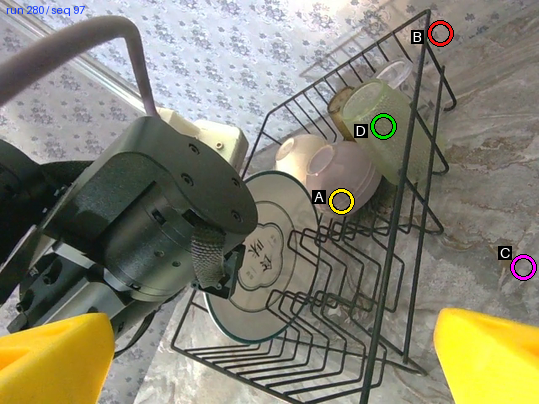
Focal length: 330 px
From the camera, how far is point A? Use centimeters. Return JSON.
{"answer_cm": 43.3}

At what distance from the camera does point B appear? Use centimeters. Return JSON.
{"answer_cm": 52.3}

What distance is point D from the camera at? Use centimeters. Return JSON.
{"answer_cm": 34.8}

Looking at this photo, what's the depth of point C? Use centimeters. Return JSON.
{"answer_cm": 28.0}

